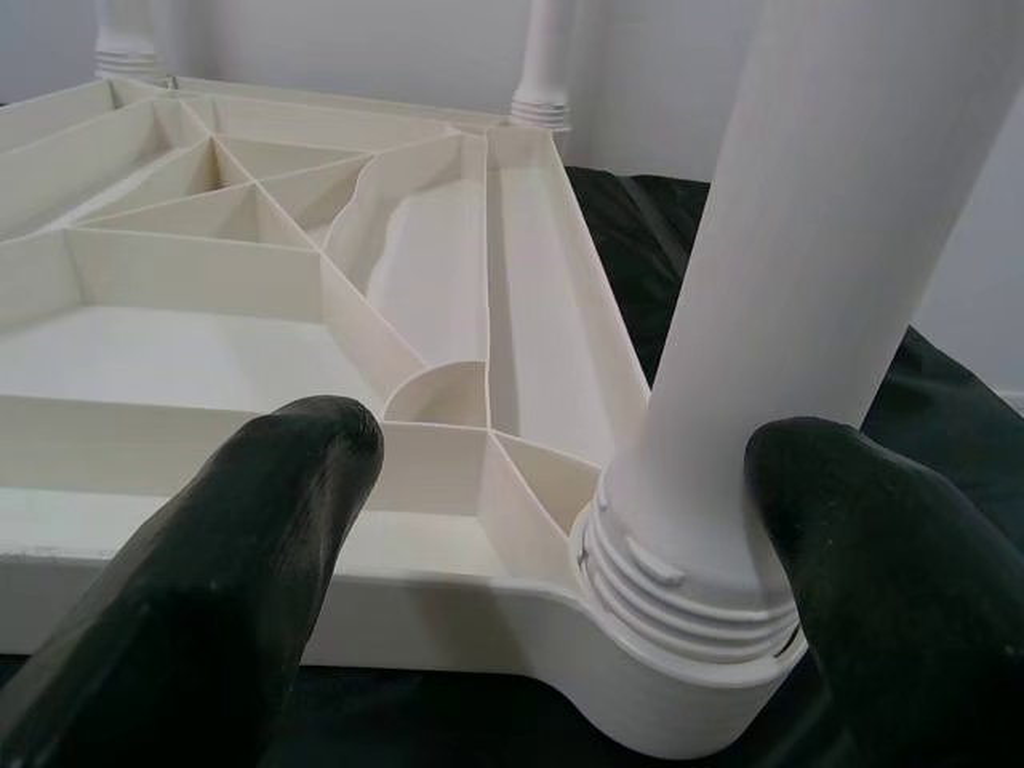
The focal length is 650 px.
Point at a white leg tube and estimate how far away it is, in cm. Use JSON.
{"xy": [872, 104], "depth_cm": 8.0}
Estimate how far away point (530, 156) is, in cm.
55.3
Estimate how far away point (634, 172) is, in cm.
60.5
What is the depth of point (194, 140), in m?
0.477
